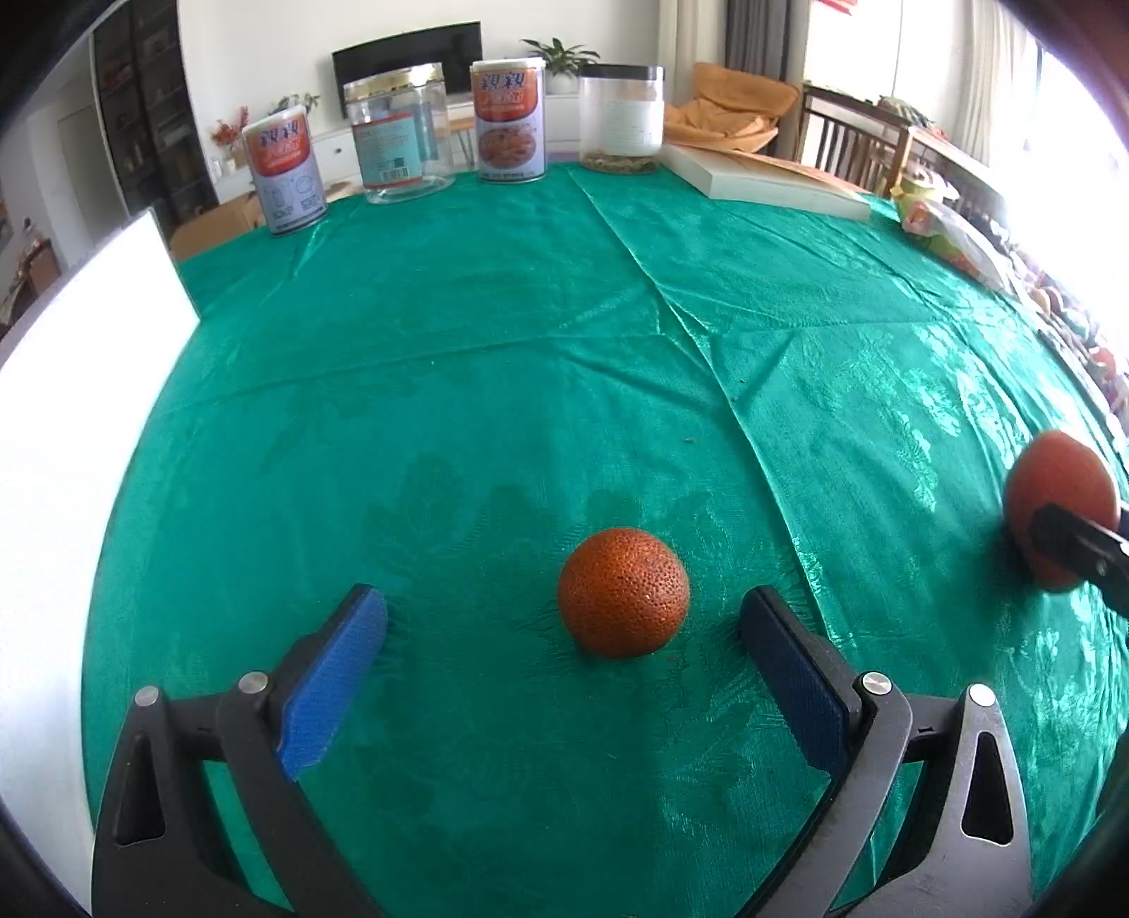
the depth move for the white-filled jar near 621,97 to reach the orange near 621,587, relative to the camera, is closer
The white-filled jar near 621,97 is the target; the vertical direction the orange near 621,587 needs to travel in the image is up.
